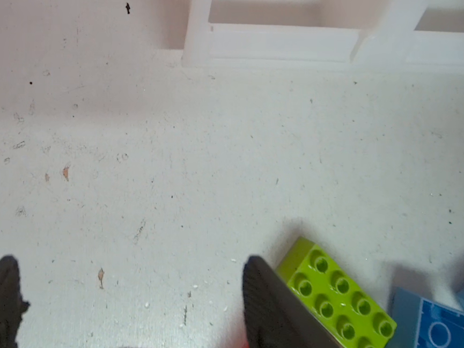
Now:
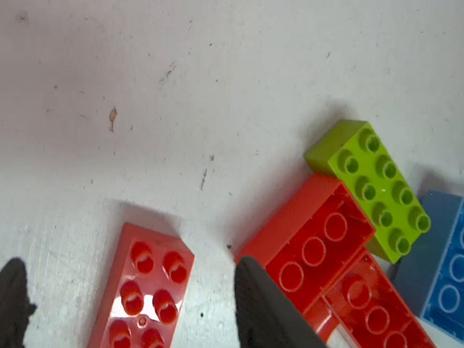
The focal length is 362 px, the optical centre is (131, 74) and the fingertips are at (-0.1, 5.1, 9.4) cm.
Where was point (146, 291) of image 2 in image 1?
out of view
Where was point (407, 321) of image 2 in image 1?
out of view
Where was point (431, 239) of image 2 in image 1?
[402, 341]
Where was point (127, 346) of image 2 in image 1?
out of view
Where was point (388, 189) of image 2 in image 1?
[346, 302]
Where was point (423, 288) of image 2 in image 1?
out of view
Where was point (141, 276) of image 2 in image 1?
out of view
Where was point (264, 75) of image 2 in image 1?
[223, 212]
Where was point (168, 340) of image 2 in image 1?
out of view
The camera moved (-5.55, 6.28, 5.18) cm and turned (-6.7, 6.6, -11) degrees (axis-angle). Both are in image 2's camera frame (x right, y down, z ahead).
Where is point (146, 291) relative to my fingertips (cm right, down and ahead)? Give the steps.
Match in image 1: out of view, so can't triangulate
Estimated depth ≈ 16.1 cm
Right of the camera ≈ 0.7 cm
Down from the camera ≈ 9.0 cm
Offset = (right, down, depth) - fingertips = (0.7, 9.0, 16.1) - (-0.1, 5.1, 9.4) = (0.8, 3.9, 6.7) cm
If I closed now, would that point be between the fingertips? no
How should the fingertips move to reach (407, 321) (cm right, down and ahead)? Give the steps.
Match in image 1: out of view, so can't triangulate
Estimated depth ≈ 18.4 cm
Right of the camera ≈ 14.1 cm
Down from the camera ≈ 11.8 cm
Offset = (right, down, depth) - fingertips = (14.1, 11.8, 18.4) - (-0.1, 5.1, 9.4) = (14.2, 6.7, 9.0) cm
If I closed now, would that point be between the fingertips? no
